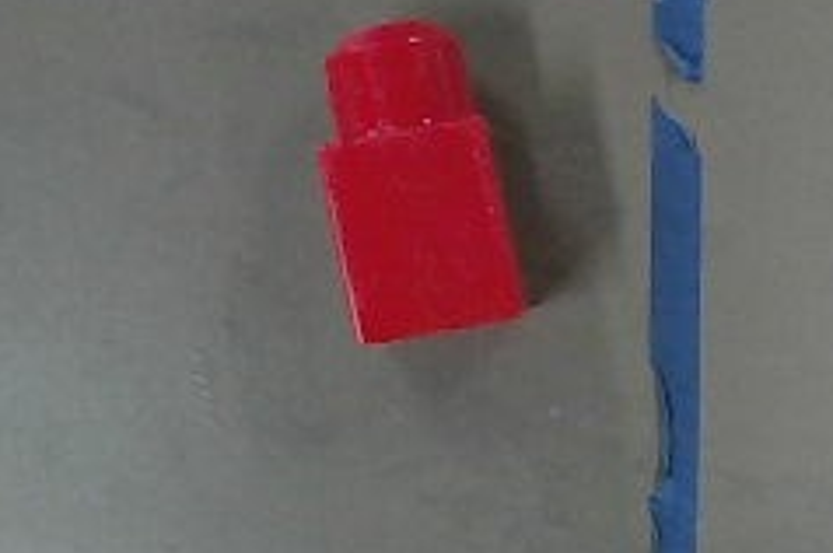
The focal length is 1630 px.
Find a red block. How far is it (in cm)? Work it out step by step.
Position in the image: (411, 183)
Edge pixels: (377, 29), (443, 330)
Apparent size = √((443 − 377)² + (330 − 29)²) = 308 px
Actual size ≈ 5.6 cm
Distance = focal length × actual size ÷ apparent size = 1630 × 5.6 ÷ 308 = 29.6 cm
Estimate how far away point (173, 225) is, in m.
0.33
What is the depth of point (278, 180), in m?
0.32
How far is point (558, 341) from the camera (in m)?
0.32
